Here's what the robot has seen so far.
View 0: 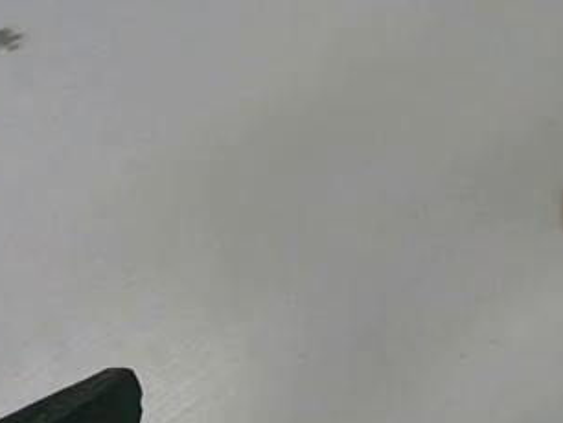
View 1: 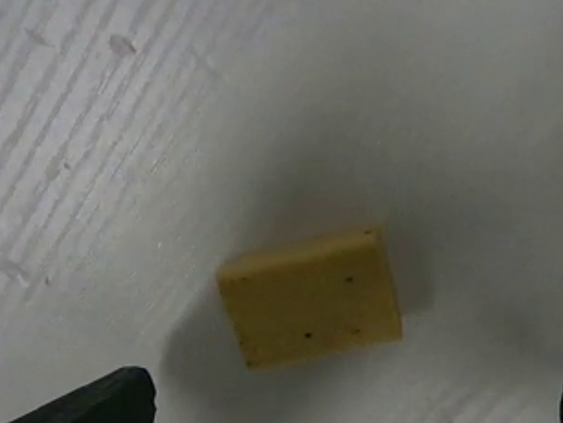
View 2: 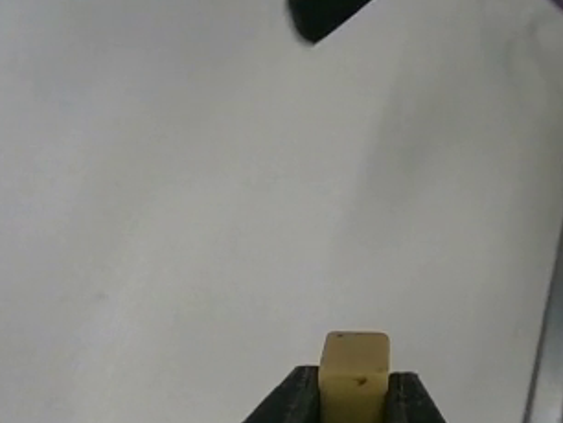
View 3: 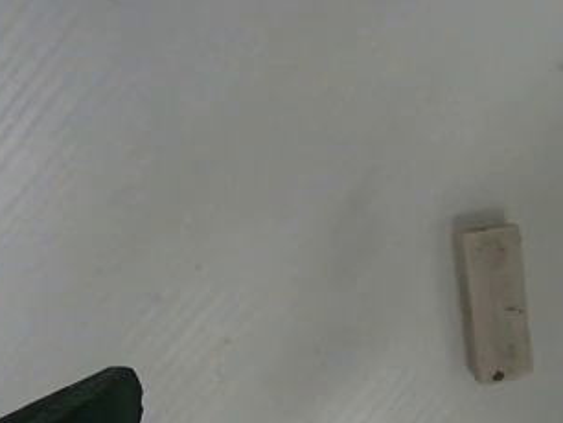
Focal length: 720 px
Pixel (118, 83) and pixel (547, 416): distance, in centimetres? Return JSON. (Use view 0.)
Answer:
{"value_cm": 28.3}
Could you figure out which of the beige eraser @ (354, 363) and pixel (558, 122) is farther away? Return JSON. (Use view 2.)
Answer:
{"value": "pixel (558, 122)"}
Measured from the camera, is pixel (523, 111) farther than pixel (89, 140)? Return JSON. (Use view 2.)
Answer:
{"value": true}
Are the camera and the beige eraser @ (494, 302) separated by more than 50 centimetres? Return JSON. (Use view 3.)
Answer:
{"value": false}
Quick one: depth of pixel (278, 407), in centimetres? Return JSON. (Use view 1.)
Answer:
{"value_cm": 15.6}
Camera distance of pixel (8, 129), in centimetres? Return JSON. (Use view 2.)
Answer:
{"value_cm": 36.3}
